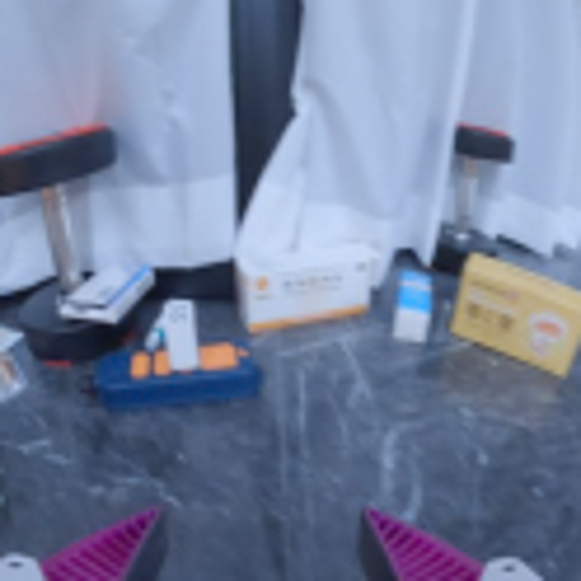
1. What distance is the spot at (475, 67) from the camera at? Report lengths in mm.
622 millimeters or so.
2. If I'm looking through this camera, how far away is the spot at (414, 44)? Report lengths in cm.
About 42.7 centimeters.
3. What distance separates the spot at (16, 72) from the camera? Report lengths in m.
Roughly 0.356 meters from the viewpoint.
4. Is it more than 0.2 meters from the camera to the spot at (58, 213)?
Yes
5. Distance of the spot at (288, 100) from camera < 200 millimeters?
No
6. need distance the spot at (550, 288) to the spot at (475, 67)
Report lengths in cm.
About 45.3 centimeters apart.
